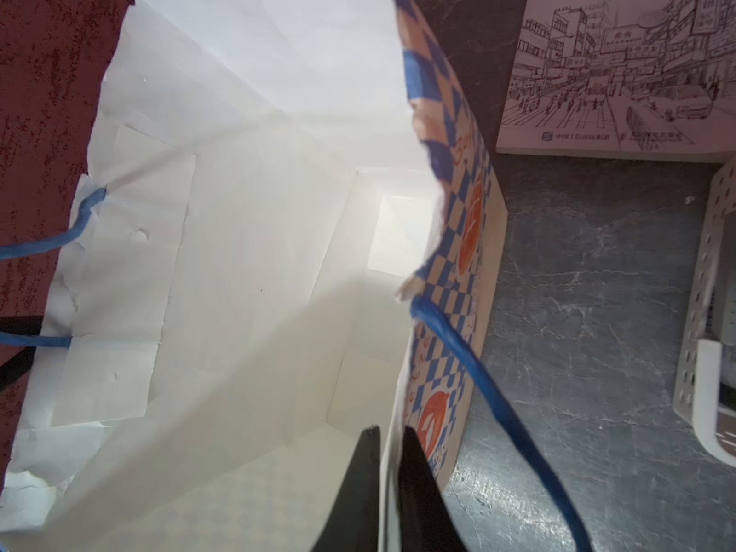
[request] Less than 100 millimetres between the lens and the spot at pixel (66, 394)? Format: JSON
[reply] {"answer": false}
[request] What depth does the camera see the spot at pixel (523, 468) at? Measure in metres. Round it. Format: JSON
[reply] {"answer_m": 0.29}
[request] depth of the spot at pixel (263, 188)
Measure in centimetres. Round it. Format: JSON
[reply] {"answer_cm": 24}
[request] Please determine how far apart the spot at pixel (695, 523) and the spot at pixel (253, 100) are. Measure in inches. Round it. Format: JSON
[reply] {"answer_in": 17}
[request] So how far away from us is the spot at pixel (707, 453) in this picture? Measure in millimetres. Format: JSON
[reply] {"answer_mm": 232}
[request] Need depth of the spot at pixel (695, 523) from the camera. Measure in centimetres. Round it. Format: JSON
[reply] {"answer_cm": 23}
